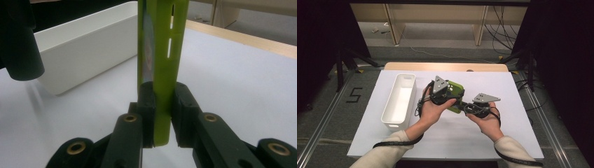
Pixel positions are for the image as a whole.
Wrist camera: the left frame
Prompt: Estimate how far from the lens the case at <162, 52> is. Tell me briefly.
Response: The case at <162, 52> sits 81 mm from the camera.

Prompt: the depth at the white bin at <88, 45>? Answer in a sentence.
Response: From the look of it, the white bin at <88, 45> is 276 mm from the camera.

Prompt: How far off is the white bin at <88, 45> from point <90, 98>? Answer in a sentence.
Response: The straight-line distance between point <90, 98> and the white bin at <88, 45> is 98 mm.

Prompt: Would you say point <95, 102> is behind point <160, 161>, depth-wise, from the camera's view? Answer yes or no.
Response: yes

Prompt: What's the camera's distance to point <90, 98>? Answer in a sentence.
Response: The distance from the camera to point <90, 98> comes out to 281 mm.

Prompt: Which one is closer up, point <268, 136> or point <278, 7>? Answer in a sentence.
Response: Looking at point <268, 136> and point <278, 7>, the camera sits closer to point <268, 136>.

Prompt: How far off is the case at <162, 52> from point <160, 161>? Tell me briefly.
Response: Point <160, 161> and the case at <162, 52> are 155 mm apart.

Prompt: What is the true 3D distance from point <95, 102> to point <278, 7>? Answer in a sentence.
Response: The vector from point <95, 102> to point <278, 7> has a length of 1613 mm.

